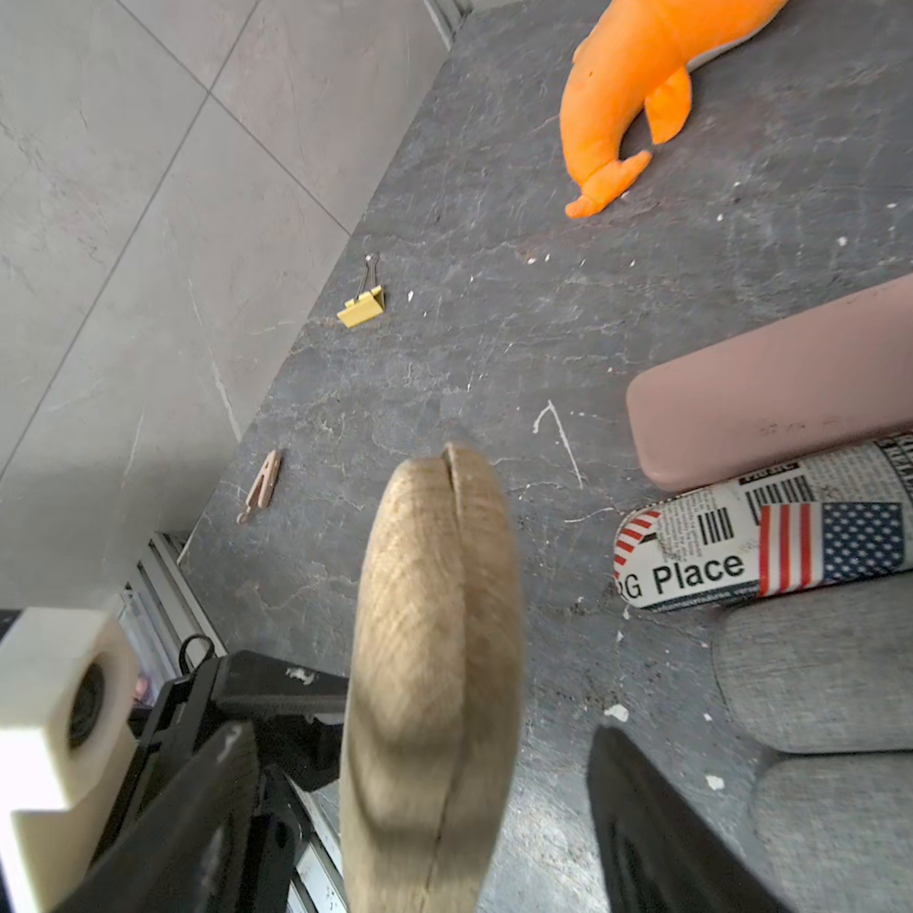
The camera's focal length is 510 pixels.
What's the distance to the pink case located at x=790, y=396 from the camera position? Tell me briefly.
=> Somewhere near 0.260 m.
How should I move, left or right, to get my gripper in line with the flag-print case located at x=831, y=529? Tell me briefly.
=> right
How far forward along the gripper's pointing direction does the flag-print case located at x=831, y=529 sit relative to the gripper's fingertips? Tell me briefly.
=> 0.130 m in the pointing direction.
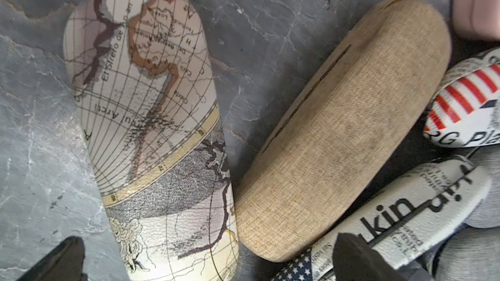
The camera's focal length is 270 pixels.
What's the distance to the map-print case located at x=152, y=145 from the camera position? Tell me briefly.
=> Somewhere near 0.120 m.
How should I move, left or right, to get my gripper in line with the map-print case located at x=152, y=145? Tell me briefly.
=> left
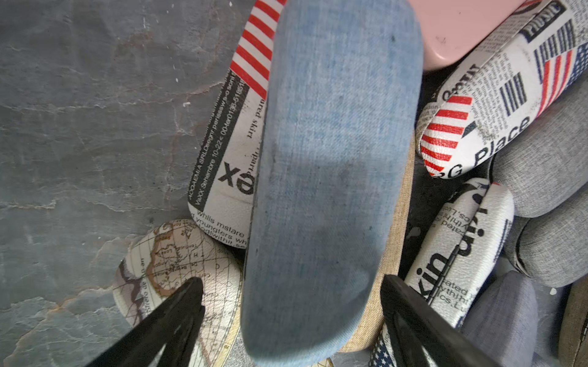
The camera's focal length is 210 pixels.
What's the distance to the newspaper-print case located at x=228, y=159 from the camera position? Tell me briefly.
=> Somewhere near 0.110 m.
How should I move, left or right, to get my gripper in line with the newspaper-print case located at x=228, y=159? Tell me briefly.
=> left
